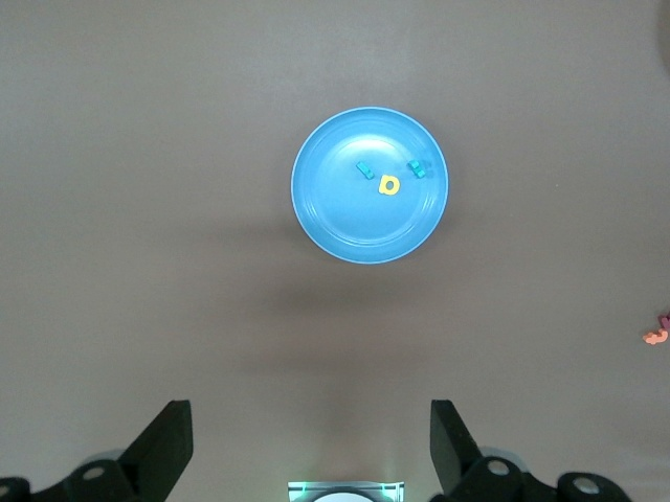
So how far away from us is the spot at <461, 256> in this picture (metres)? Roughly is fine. Somewhere near 0.56 m.
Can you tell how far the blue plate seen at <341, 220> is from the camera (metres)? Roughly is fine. Depth: 0.54 m.
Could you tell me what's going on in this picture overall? A round blue plate with a few small letter-like pieces on it, one yellow and the others teal, sits on a plain surface. Two dark gripper jaws reach in from the bottom corners, and there are small orange and dark reddish pieces at the right edge. A partly visible object with a pale, rounded shape shows at the bottom edge.
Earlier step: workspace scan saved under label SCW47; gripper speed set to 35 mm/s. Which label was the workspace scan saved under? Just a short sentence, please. The workspace scan was saved under the label SCW47.
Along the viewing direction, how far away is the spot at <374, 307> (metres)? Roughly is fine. Approximately 0.58 m.
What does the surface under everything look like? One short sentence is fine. It is a plain, smooth, greyish-brown surface.
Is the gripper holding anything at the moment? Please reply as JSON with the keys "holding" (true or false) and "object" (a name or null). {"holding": false, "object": null}
